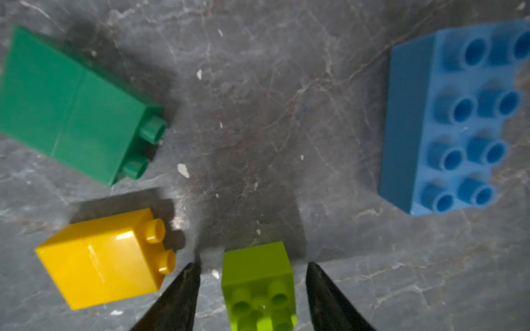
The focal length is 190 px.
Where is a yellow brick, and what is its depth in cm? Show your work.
Location: (106, 258)
Edge pixels: (97, 219), (115, 300)
Size in the image = √((115 − 97)² + (300 − 219)²) = 83 px
True size ≈ 3.4 cm
Distance = focal length × true size / size in the image = 190 × 3.4 / 83 = 7.8 cm
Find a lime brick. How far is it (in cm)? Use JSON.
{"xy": [258, 275], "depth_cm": 8.1}
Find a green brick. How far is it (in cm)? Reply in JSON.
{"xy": [71, 106], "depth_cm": 5.9}
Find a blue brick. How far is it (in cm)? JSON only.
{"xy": [447, 120], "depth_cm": 6.2}
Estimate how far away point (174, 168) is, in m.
0.082
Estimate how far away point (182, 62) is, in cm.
7.1
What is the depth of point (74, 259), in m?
0.074
